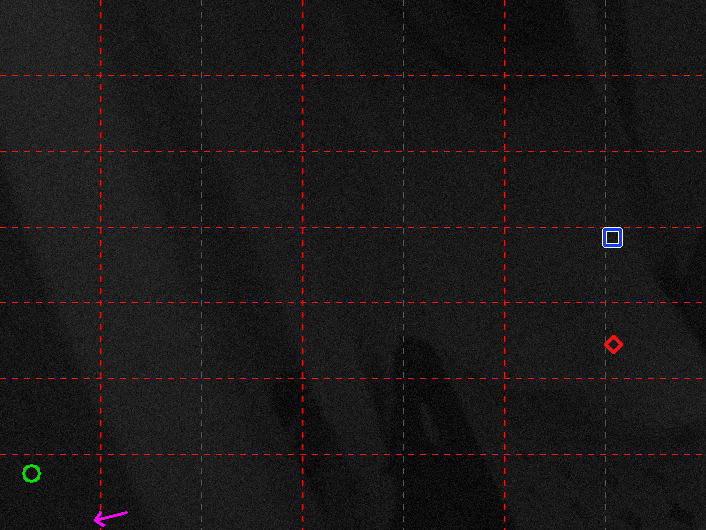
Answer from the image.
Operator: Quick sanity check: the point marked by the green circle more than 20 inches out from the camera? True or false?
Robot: False
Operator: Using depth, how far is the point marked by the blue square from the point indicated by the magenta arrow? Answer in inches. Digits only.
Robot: 14.8
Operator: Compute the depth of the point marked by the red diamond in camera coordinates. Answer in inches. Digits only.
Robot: 5.2
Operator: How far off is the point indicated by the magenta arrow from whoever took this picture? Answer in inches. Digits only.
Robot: 15.9
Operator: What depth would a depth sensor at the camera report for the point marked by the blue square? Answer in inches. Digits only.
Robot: 5.1
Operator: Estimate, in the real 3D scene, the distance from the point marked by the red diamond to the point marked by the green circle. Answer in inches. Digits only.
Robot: 14.6
